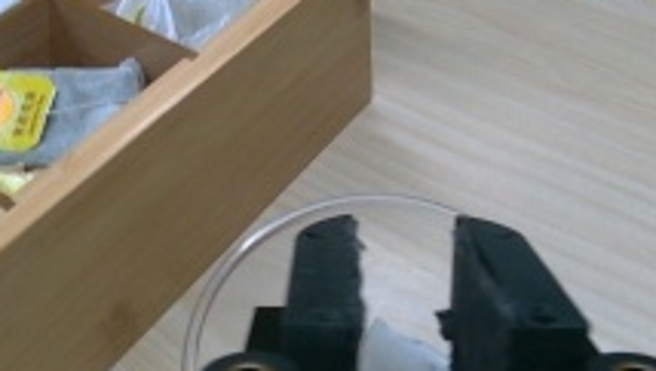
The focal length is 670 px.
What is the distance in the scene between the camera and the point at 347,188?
267 mm

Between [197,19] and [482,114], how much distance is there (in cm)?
12.7

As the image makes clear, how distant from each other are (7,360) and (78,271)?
0.030 meters

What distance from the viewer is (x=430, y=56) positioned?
31.7 cm

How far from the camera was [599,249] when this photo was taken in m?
0.239

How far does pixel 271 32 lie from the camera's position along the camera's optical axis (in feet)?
0.715

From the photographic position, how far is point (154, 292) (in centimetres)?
22.4

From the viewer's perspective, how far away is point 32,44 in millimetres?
239

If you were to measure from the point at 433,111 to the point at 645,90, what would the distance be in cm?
9.4

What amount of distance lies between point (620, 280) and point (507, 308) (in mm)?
174

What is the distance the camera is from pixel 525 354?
7.4cm

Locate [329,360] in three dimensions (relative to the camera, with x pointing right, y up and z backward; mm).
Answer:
(0, -20, -75)

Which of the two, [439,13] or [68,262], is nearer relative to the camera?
[68,262]

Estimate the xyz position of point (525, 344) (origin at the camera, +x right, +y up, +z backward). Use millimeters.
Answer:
(22, -18, -74)

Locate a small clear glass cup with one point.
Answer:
[234, 280]

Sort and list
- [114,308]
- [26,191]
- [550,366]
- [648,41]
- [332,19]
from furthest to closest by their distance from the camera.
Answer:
[648,41] > [332,19] > [114,308] > [26,191] > [550,366]

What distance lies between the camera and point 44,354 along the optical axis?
7.57 inches

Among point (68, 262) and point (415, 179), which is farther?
point (415, 179)
